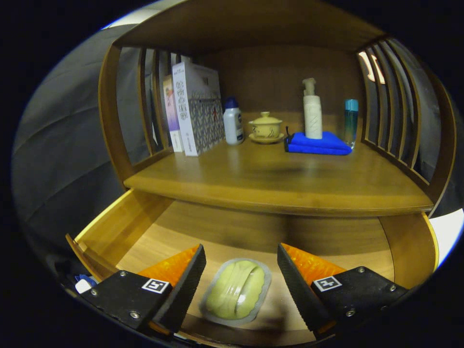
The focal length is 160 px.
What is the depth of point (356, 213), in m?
0.133
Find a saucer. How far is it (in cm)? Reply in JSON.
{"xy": [267, 140], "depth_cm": 35.4}
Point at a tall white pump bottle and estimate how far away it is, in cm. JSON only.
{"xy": [312, 110], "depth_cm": 31.1}
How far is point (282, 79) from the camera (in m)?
0.350
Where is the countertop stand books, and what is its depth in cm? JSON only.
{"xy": [196, 109], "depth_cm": 29.7}
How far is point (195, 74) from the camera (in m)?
0.260
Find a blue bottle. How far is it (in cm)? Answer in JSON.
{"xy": [351, 120], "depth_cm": 28.1}
